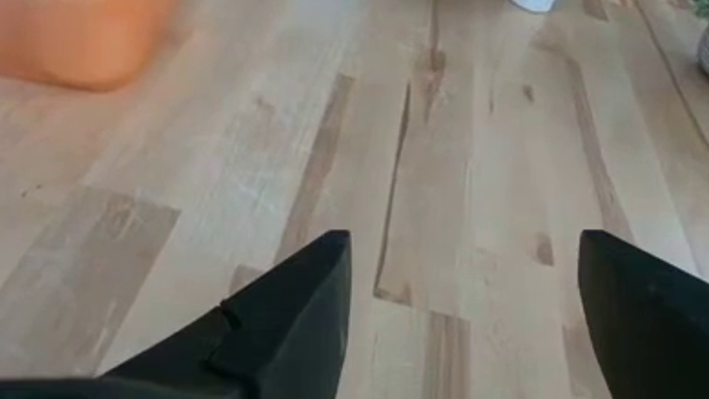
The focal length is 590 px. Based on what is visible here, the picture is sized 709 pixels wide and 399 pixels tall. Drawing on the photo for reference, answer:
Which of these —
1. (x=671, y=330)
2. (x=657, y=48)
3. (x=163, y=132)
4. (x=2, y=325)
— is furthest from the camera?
(x=657, y=48)

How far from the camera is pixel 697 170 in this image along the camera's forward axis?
1.273 ft

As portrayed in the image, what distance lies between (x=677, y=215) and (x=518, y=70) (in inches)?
6.02

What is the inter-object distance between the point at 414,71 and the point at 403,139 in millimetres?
72

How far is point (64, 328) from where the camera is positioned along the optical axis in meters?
0.23

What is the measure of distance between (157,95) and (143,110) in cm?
1.4

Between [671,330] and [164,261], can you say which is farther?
[164,261]

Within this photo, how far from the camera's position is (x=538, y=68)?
435 mm

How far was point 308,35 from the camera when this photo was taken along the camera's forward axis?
1.295 ft

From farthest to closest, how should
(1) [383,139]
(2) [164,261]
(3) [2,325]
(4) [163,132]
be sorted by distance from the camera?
1. (1) [383,139]
2. (4) [163,132]
3. (2) [164,261]
4. (3) [2,325]

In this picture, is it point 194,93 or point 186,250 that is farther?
point 194,93

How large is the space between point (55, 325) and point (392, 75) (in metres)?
0.24

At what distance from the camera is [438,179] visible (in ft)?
1.07

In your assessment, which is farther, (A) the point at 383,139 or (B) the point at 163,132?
(A) the point at 383,139

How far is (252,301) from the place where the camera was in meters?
0.08

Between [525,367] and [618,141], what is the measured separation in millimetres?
208

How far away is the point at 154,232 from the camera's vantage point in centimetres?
26.3

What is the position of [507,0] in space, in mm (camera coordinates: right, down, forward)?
(136, -177, 506)

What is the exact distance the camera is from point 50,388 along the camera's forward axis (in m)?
0.04

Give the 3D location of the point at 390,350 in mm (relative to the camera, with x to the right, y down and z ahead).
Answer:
(16, 62, 248)

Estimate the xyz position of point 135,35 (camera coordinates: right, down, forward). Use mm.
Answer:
(-107, -82, 302)

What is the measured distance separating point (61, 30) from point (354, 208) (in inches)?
6.18

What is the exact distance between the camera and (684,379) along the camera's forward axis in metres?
0.07
